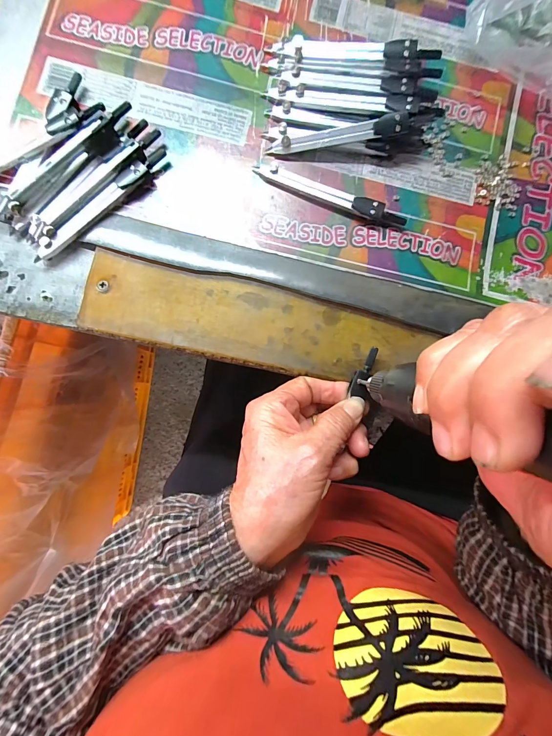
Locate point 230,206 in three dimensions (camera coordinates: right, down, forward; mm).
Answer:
(-33, -119, 230)

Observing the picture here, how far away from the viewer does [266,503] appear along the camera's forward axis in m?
0.165

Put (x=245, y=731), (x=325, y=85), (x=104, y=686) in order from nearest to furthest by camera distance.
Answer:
(x=245, y=731) → (x=104, y=686) → (x=325, y=85)

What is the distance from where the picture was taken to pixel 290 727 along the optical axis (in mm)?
143

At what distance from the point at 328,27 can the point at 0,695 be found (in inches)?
19.22

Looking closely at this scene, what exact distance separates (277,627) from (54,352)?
40.5 centimetres

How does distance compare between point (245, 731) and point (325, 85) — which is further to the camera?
point (325, 85)

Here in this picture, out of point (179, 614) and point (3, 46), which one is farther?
point (3, 46)

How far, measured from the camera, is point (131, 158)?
219 mm

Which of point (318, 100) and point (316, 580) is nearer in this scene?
point (316, 580)

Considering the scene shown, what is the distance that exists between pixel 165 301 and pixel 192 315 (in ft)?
0.068

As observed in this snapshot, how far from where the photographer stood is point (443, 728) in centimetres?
13.0

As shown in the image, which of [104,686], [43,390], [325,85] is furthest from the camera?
[43,390]

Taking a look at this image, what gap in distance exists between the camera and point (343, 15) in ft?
0.802

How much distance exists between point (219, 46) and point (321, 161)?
117 mm

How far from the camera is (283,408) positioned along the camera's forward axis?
0.197 m

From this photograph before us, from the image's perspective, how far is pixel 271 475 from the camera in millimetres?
171

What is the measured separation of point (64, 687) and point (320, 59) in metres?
0.427

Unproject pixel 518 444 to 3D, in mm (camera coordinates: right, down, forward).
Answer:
(61, 19, 79)

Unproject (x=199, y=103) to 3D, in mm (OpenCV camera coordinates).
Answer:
(-57, -197, 233)

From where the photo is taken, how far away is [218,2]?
0.783ft

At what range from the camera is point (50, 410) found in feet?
1.407

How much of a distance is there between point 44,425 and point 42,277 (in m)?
0.288
